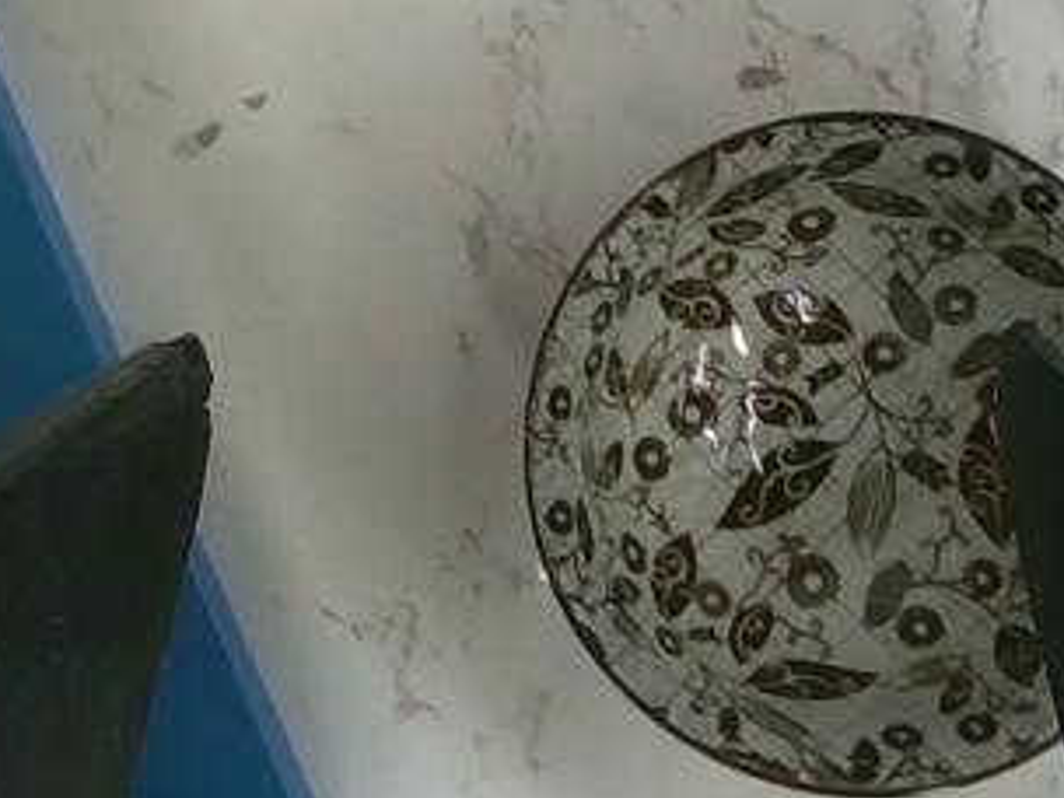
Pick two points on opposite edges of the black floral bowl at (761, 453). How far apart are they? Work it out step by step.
Real size ≈ 11.6 cm
Edge pixels: (711, 754), (964, 131)
Size in pixels = √((964 − 711)² + (754 − 131)²) = 672 px
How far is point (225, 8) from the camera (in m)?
0.32
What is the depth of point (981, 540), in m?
0.27
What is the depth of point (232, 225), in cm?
30.8
